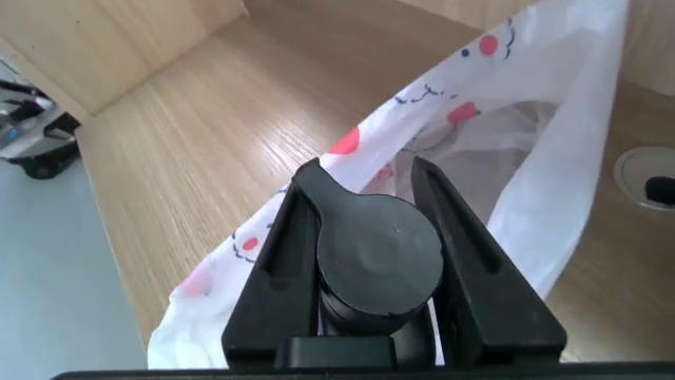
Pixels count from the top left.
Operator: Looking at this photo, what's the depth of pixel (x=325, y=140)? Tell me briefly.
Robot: In this image, the depth of pixel (x=325, y=140) is roughly 382 mm.
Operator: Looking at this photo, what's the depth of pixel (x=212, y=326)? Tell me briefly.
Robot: In this image, the depth of pixel (x=212, y=326) is roughly 224 mm.
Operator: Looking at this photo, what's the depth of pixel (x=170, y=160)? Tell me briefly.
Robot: In this image, the depth of pixel (x=170, y=160) is roughly 435 mm.
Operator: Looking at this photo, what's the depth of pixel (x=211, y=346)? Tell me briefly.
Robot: In this image, the depth of pixel (x=211, y=346) is roughly 219 mm.
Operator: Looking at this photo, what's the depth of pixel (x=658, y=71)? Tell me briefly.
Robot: In this image, the depth of pixel (x=658, y=71) is roughly 294 mm.
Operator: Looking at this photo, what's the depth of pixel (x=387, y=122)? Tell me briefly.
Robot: In this image, the depth of pixel (x=387, y=122) is roughly 233 mm.
